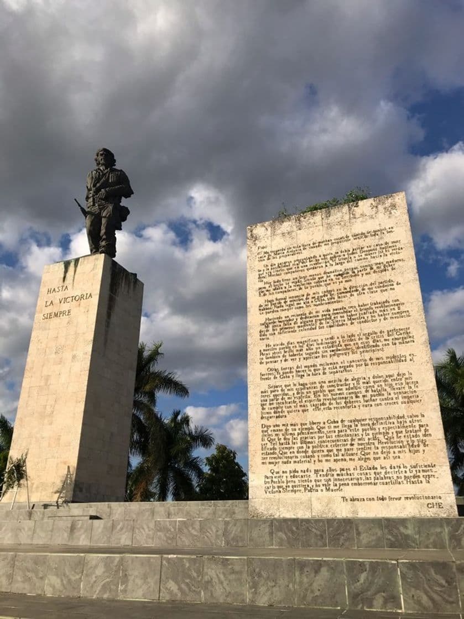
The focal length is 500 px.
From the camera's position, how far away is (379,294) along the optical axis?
11.5 metres

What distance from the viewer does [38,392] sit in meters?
17.7

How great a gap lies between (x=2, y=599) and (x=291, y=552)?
4067 millimetres

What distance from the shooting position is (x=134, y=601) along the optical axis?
622 cm

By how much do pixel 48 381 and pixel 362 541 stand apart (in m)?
12.5

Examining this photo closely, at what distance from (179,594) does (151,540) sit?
4638 millimetres

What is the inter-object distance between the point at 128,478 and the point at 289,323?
21.9 metres

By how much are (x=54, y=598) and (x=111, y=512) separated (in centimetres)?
641

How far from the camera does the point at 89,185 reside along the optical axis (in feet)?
70.6

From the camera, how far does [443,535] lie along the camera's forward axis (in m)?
8.88

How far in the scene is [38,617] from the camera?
17.2ft

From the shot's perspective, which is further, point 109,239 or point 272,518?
point 109,239

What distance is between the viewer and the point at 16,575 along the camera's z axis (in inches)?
278

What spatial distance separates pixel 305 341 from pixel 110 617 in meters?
7.63

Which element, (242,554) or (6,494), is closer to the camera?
(242,554)

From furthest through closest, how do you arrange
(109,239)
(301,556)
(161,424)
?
(161,424) → (109,239) → (301,556)

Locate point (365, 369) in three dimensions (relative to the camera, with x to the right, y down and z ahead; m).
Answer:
(2.95, 1.33, 11.01)

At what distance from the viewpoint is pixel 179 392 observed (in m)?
29.3

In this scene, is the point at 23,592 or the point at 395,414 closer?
the point at 23,592

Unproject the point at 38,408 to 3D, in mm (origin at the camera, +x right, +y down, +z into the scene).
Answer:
(-6815, 3476, 17484)

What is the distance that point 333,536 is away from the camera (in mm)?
9398

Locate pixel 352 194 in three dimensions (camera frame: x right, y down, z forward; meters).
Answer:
(3.22, -3.08, 13.27)

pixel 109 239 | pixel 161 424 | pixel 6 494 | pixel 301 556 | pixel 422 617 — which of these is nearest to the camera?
pixel 422 617
